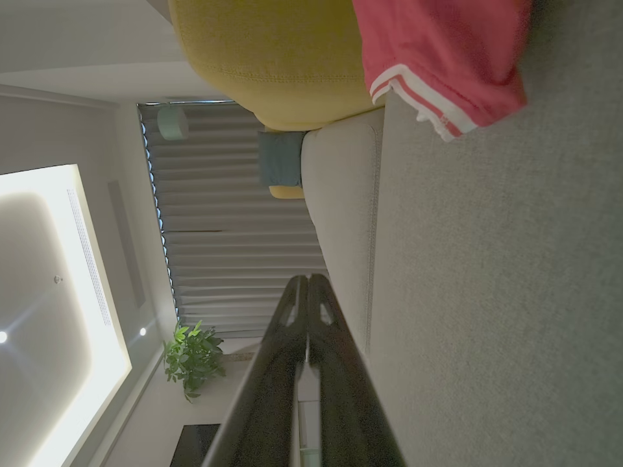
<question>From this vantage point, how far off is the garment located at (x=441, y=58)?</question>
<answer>6 inches</answer>
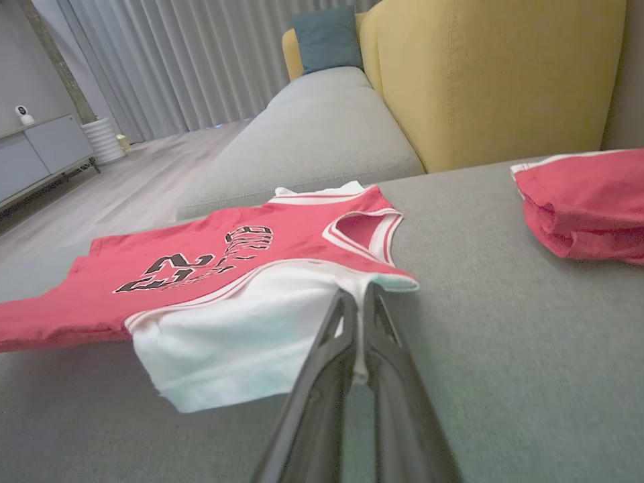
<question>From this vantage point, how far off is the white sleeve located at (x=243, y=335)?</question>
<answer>5 inches</answer>
